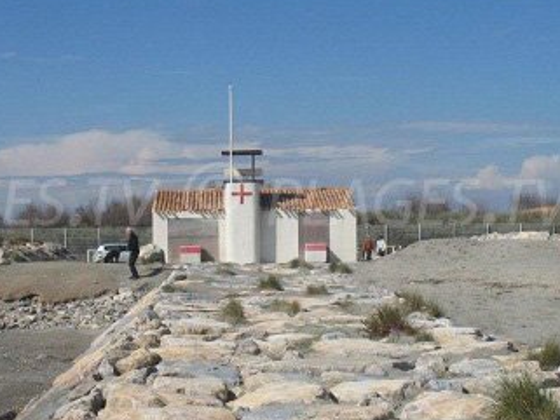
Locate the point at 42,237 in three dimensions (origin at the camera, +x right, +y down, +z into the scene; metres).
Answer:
(-10.26, 1.21, 42.10)

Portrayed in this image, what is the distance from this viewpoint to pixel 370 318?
29.9ft

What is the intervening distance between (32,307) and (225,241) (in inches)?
250

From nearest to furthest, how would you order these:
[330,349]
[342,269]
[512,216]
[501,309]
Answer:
[330,349]
[501,309]
[342,269]
[512,216]

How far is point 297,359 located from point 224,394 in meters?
1.48

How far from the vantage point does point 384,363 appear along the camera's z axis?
22.6ft

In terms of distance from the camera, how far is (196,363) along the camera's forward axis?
7.17 meters

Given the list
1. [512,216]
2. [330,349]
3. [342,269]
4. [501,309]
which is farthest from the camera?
[512,216]

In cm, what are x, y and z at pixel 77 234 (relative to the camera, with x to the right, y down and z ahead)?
(-864, 105, 4156)

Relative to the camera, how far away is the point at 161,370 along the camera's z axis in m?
6.84

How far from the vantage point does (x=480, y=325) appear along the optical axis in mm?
12326

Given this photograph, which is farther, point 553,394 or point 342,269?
point 342,269

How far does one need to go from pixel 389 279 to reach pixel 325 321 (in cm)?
921

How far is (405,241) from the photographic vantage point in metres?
39.1

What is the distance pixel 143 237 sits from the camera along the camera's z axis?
38.7 m

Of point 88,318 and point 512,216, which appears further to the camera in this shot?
point 512,216

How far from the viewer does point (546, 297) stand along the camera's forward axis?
1669 centimetres

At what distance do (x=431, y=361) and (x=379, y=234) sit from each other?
3208 cm

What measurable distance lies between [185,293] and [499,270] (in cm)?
941

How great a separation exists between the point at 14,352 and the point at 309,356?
35.6 ft

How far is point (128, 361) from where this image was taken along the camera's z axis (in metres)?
7.22

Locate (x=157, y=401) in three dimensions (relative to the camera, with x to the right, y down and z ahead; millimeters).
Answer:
(-695, 1093, 5527)

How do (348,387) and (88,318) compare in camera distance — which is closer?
(348,387)
